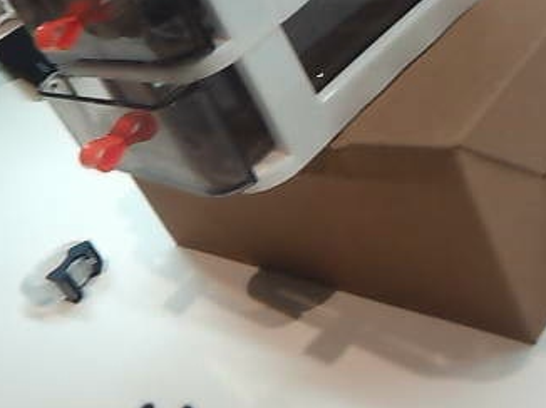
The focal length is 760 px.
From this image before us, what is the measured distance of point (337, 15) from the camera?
30.0cm

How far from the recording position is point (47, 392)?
400 millimetres

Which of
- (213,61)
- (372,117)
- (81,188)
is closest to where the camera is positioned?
(213,61)

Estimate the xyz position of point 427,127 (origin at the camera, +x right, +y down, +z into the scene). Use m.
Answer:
(0.053, -0.026, 0.263)

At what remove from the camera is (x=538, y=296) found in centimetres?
28.7

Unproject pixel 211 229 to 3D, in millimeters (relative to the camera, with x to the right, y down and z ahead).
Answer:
(-33, 14, 406)

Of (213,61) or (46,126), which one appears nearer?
(213,61)

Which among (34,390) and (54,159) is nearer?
(34,390)

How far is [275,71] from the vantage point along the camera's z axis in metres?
0.264

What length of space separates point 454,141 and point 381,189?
0.138 feet

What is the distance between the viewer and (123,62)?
283 millimetres

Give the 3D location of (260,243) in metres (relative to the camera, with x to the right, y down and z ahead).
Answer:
(-0.006, 0.019, 0.379)

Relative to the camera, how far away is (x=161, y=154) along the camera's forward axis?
0.981 feet

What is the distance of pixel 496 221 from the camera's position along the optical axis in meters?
0.265

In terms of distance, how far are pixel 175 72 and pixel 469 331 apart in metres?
0.154

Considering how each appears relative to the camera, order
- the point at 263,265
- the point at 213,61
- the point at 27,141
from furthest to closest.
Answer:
1. the point at 27,141
2. the point at 263,265
3. the point at 213,61

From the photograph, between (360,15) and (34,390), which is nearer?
(360,15)

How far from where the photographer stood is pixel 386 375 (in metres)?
0.310

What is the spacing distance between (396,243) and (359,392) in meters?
0.061

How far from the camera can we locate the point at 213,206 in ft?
1.269

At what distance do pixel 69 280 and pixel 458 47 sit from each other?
0.272 meters

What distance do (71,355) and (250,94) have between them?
21.9 centimetres

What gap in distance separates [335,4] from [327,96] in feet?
0.146
